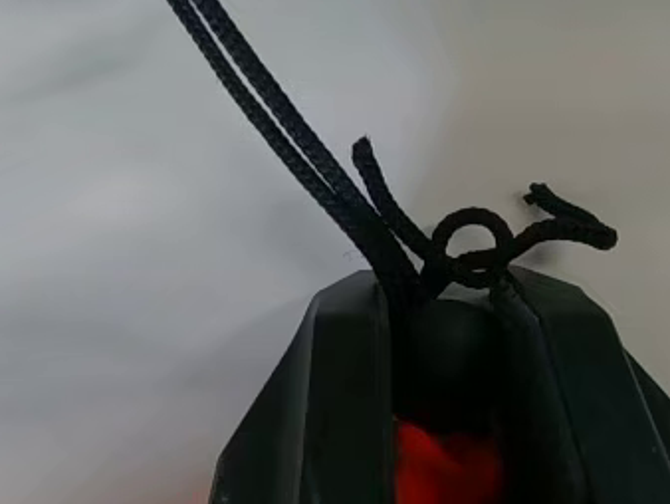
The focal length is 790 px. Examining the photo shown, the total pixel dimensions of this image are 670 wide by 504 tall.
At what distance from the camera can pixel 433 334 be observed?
0.290ft

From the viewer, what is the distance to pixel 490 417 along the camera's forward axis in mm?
90

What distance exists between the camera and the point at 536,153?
0.365 feet

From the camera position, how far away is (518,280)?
0.297 feet

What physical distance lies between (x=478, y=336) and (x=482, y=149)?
35 mm

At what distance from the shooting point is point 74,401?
0.110 metres

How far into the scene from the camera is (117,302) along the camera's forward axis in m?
0.115

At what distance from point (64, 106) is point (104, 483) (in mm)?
63

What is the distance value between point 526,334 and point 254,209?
51 millimetres

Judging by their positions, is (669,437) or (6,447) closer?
(669,437)

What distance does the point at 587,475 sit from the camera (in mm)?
61

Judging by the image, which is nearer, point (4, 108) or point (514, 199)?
point (514, 199)

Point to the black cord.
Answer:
(244, 82)

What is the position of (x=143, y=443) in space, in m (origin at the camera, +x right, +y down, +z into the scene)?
(-0.025, 0.025, 0.105)

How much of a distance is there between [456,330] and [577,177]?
34mm

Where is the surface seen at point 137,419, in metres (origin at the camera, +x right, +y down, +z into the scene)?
(-0.026, 0.023, 0.106)

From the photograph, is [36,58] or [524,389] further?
[36,58]

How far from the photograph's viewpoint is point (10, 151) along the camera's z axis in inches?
5.09
